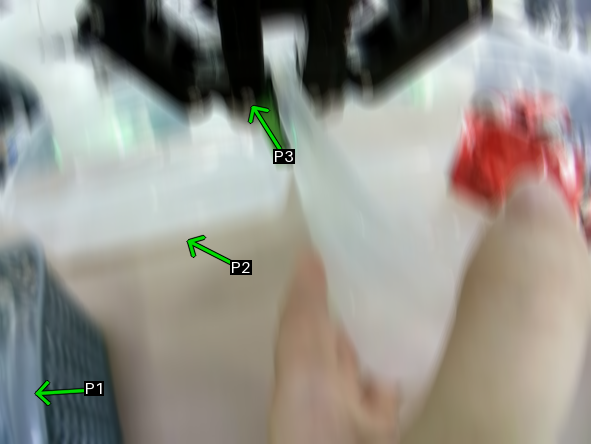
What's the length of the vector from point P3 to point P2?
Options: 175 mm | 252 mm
252 mm
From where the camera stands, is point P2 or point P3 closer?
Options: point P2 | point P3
point P3
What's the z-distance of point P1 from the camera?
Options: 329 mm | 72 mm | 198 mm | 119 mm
119 mm
